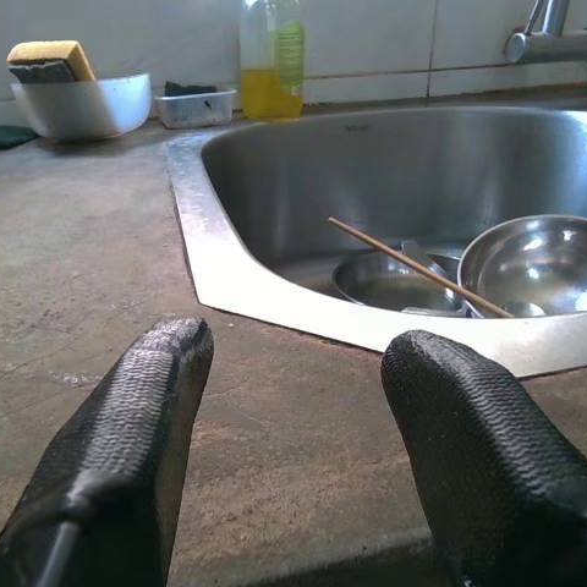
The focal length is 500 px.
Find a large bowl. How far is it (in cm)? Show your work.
Pixel: (104, 109)
Edge pixels: (24, 113), (151, 104)
Apparent size = sqrt((151 - 24)**2 + (113 - 104)**2) = 127 px
True size ~ 12.0 cm
Distance = focal length * true size / apparent size = 500 * 12.0 / 127 = 47.2 cm
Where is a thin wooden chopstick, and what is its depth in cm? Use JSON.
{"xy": [340, 225], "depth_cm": 60.4}
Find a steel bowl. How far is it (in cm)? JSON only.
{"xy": [555, 263], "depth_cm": 43.3}
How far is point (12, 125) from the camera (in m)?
0.563
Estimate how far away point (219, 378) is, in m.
0.149
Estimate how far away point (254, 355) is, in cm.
15.9
